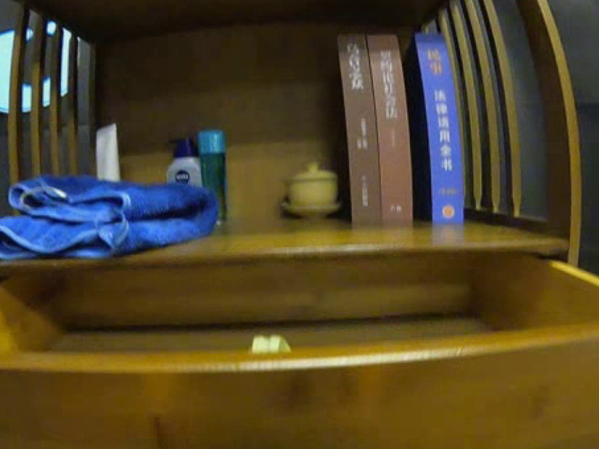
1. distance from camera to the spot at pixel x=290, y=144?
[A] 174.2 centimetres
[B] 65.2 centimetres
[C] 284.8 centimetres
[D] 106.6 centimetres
[B]
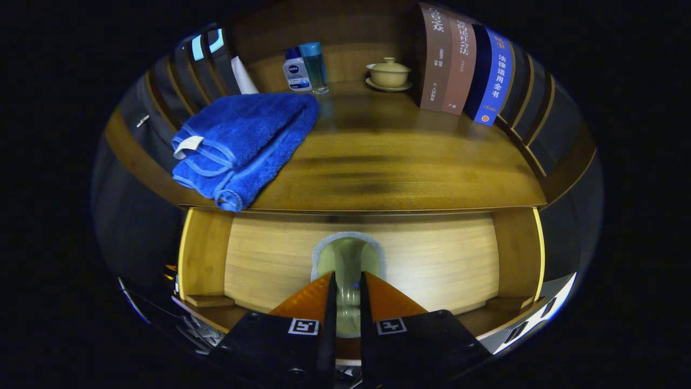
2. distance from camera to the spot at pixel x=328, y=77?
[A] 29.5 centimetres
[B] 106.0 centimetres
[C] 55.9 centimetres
[A]
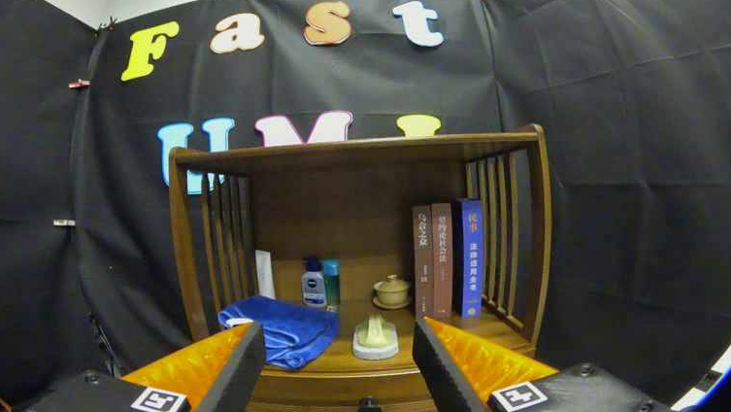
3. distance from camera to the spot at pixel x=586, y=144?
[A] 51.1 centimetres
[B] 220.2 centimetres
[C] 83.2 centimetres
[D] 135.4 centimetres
[C]
